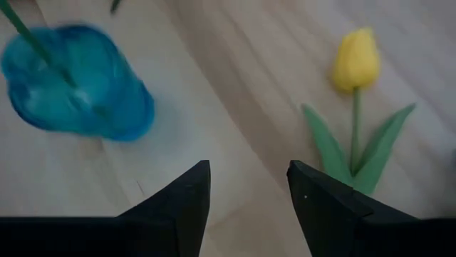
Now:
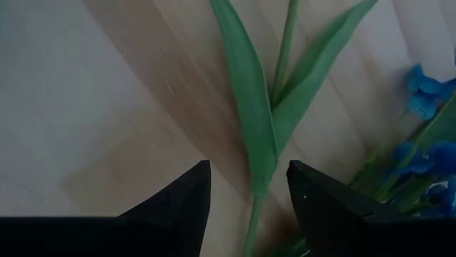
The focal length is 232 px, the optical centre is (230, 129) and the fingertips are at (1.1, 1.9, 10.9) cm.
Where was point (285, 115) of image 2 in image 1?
[363, 179]
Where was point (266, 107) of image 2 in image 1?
[348, 176]
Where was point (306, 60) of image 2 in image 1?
[371, 144]
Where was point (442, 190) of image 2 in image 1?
out of view
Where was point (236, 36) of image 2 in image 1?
[323, 135]
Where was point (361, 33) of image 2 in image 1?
[411, 126]
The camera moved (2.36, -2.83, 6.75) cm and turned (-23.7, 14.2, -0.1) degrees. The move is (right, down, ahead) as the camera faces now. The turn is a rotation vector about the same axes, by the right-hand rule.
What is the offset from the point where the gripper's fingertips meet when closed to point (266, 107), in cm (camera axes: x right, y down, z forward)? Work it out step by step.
Match in image 1: (348, 176)
Lens distortion: small
With the camera's turn undone = (348, 176) rotated by (23.7, -14.2, 0.1) degrees = (282, 78)
Parallax in y = 78 - 107 = -29 px
Pixels from centre = 78 - 129 = -51 px
Depth = (focal length * move down - pixels from centre * move ahead) / parallax = (232 * (-2.83) - (-51) * 6.75) / (-29) = (-656.56 - (-344.25)) / (-29) = -312.31 / (-29) = 10.8 cm
Right of the camera = (x - centre x) * depth / focal length = (266 - 230) * 10.8 / 232 = 1.7 cm
Down from the camera = (y - centre y) * depth / focal length = (107 - 129) * 10.8 / 232 = -1.0 cm
From the fingertips = (right, down, depth) - fingertips = (1.7, -1.0, 10.8) - (1.1, 1.9, 10.9) = (0.6, -2.9, -0.1) cm
Would closing now pinch that exact spot? no
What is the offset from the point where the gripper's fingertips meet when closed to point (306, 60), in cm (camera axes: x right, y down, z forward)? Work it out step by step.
Match in image 1: (371, 144)
Lens distortion: small, but there's too little parallax to triangulate reliably
Depth ≈ 12.4 cm
Right of the camera = (x - centre x) * depth / focal length = (306 - 230) * 12.4 / 232 = 4.1 cm
Down from the camera = (y - centre y) * depth / focal length = (60 - 129) * 12.4 / 232 = -3.7 cm
From the fingertips = (right, down, depth) - fingertips = (4.1, -3.7, 12.4) - (1.1, 1.9, 10.9) = (3.0, -5.6, 1.5) cm
Would closing now pinch that exact spot? no
